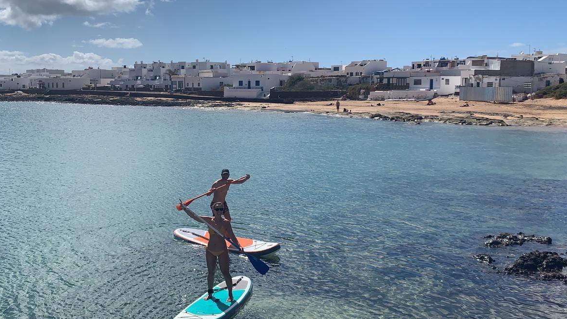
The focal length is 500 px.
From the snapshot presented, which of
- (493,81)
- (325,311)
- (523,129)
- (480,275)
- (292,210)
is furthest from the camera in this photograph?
(493,81)

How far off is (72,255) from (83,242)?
4.46ft

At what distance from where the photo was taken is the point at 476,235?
18.7 m

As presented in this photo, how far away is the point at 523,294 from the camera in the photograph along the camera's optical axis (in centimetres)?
1374

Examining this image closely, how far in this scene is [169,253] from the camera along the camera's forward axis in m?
16.1

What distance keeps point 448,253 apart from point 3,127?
63630mm

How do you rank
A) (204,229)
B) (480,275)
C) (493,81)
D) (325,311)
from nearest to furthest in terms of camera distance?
(325,311) < (480,275) < (204,229) < (493,81)

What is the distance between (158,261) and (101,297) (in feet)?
8.79

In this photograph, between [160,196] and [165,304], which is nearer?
[165,304]

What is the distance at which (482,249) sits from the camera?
17.2m

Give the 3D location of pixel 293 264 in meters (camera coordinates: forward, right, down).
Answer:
(15.48, 0.28, 3.17)

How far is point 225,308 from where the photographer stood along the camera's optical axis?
11798 mm

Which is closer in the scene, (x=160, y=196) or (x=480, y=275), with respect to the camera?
(x=480, y=275)

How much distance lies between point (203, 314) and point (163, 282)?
2.77 m

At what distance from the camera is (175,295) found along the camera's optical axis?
13105 mm

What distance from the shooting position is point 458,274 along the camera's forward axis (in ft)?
49.1

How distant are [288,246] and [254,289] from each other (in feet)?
11.7

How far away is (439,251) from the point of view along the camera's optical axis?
663 inches

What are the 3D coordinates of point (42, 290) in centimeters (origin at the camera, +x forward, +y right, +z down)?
(1333, -649, 352)

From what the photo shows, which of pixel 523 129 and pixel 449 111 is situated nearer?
pixel 523 129

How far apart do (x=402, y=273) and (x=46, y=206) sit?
52.2 ft

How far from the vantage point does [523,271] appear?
15.2 metres

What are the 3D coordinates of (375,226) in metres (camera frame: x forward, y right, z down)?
(19.44, 3.46, 2.54)
